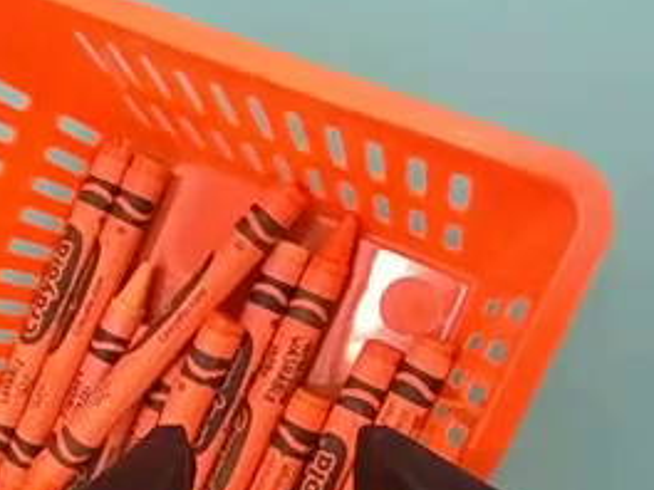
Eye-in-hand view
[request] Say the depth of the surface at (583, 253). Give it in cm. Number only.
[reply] 10
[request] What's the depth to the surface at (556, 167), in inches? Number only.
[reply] 4
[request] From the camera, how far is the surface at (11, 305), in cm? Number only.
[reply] 16
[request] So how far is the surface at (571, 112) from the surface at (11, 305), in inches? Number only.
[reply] 5
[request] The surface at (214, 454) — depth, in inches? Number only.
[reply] 6
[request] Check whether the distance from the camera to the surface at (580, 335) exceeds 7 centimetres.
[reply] yep
